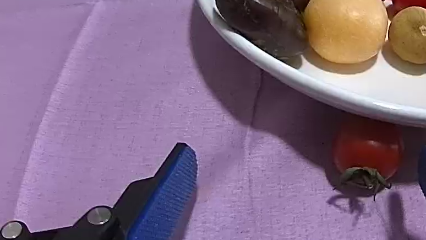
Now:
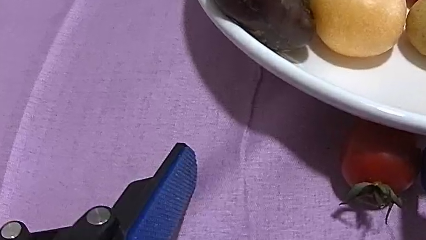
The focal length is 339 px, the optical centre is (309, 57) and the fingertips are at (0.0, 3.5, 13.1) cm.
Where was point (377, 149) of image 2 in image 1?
[365, 138]
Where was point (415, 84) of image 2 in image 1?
[398, 84]
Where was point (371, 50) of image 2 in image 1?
[357, 56]
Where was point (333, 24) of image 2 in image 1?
[324, 34]
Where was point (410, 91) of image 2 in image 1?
[393, 90]
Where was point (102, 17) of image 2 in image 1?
[114, 35]
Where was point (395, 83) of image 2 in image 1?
[380, 83]
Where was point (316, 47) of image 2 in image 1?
[309, 56]
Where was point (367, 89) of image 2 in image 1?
[356, 88]
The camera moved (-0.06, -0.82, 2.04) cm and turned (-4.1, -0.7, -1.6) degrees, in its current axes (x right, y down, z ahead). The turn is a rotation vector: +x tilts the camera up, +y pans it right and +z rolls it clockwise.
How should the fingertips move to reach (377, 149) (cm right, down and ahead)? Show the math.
Same point in image 1: (365, 138)
Lens distortion: small
Without the rotation = (365, 138) rotated by (4.1, 0.7, 1.6) degrees = (366, 114)
Disparity in y = 114 - 149 = -35 px
Pixels from centre = 114 - 57 = 57 px
Depth = (focal length * move down - pixels from centre * move ahead) / disparity = (339 * (-0.82) - 57 * 2.04) / (-35) = (-277.98 - 116.28) / (-35) = -394.26 / (-35) = 11.3 cm
Right of the camera: about 2.4 cm
Down from the camera: about 3.2 cm
From the fingertips = (right, down, depth) - fingertips = (2.4, 3.2, 11.3) - (0.0, 3.5, 13.1) = (2.4, -0.3, -1.8) cm
Is that point where the fingertips would close? maybe
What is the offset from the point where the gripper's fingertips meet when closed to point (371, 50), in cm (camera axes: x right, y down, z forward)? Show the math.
Same point in image 1: (357, 56)
Lens distortion: small
Without the rotation = (357, 56) rotated by (4.1, 0.7, 1.6) degrees = (362, 33)
Disparity in y = 33 - 50 = -17 px
Pixels from centre = 33 - 57 = -24 px
Depth = (focal length * move down - pixels from centre * move ahead) / disparity = (339 * (-0.82) - (-24) * 2.04) / (-17) = (-277.98 - (-48.96)) / (-17) = -229.02 / (-17) = 13.5 cm
Right of the camera = (x - centre x) * depth / focal length = (371 - 309) * 13.5 / 339 = 2.5 cm
Down from the camera = (y - centre y) * depth / focal length = (50 - 57) * 13.5 / 339 = -0.3 cm
From the fingertips = (right, down, depth) - fingertips = (2.5, -0.3, 13.5) - (0.0, 3.5, 13.1) = (2.5, -3.8, 0.4) cm
Is that point where the fingertips would close? no
